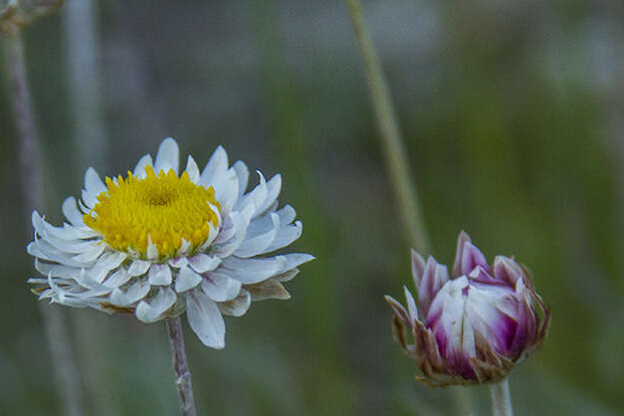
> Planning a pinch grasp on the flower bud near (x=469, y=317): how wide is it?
~2 cm
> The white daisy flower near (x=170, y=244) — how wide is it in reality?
~3 cm
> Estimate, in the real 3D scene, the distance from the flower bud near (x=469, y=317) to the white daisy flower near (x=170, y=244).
~4 cm
